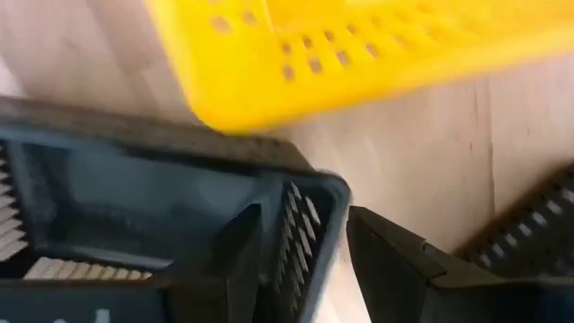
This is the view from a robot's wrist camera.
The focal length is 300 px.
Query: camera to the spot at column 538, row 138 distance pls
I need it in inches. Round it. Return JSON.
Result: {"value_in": 5}
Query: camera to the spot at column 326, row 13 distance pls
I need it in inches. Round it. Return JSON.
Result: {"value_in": 4}
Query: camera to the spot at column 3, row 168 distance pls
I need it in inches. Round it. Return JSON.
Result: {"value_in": 5}
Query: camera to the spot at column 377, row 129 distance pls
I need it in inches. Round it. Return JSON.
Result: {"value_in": 5}
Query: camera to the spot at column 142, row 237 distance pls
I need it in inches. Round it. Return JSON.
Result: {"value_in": 6}
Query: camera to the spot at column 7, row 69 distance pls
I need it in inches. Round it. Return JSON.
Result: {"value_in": 5}
